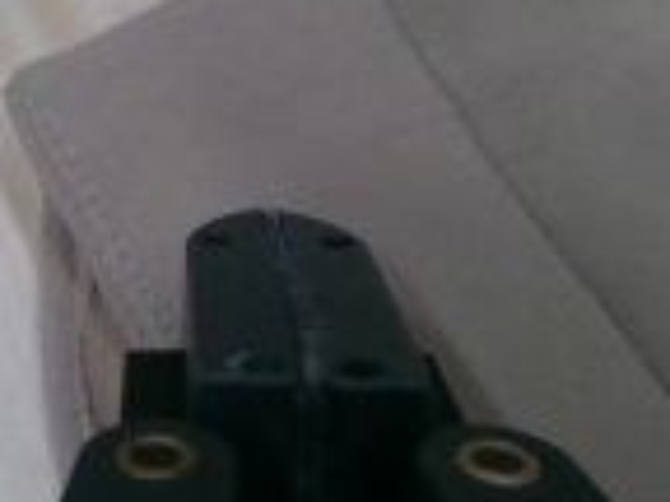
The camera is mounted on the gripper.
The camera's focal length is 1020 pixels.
Query: In this picture, how far from the camera is pixel <48, 118>?
A) 27cm B) 42cm C) 11cm D) 17cm
Result: C)
Query: Calculate the distance from pixel <72, 220> to pixel <11, 174>. No need to be exact.
Result: 2cm
Query: Pixel <11, 174> closer than 5cm to the lens?
A) Yes B) No
Result: B)
